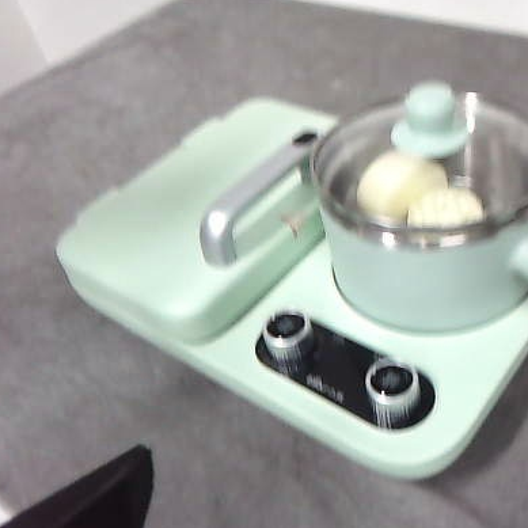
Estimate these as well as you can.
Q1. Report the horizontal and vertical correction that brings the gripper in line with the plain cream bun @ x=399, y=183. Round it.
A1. 4 centimetres to the right and 1 centimetre up, then it's aligned.

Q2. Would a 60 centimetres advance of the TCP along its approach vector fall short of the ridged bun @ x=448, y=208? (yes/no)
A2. No

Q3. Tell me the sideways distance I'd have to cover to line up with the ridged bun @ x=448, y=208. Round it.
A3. Just about 7 centimetres to the right.

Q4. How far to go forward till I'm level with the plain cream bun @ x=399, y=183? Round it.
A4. The plain cream bun @ x=399, y=183: 31 centimetres.

